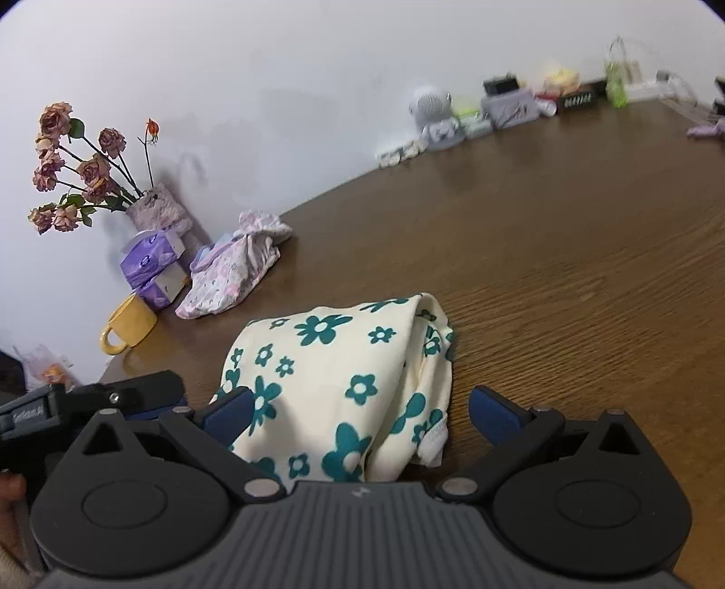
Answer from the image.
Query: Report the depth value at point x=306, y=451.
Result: 13.8 cm
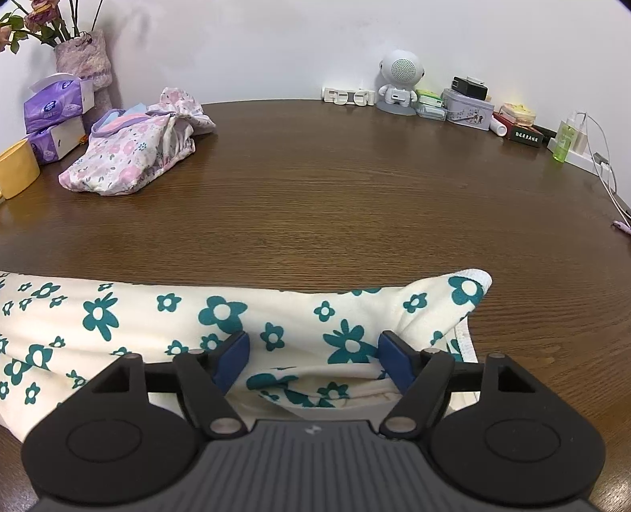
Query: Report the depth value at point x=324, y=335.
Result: 15.2 cm
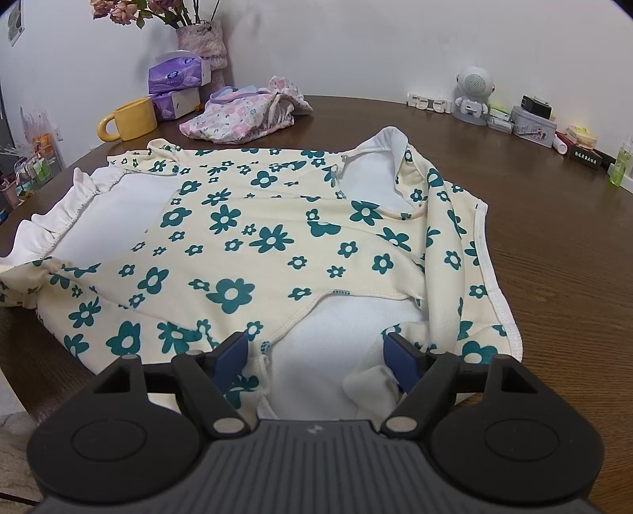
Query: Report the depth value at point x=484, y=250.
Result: 21.3 cm
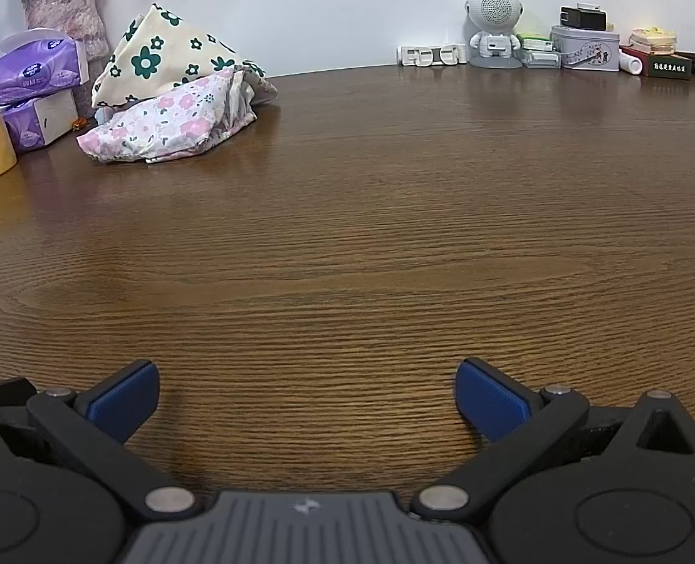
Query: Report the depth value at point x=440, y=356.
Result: 18.4 cm
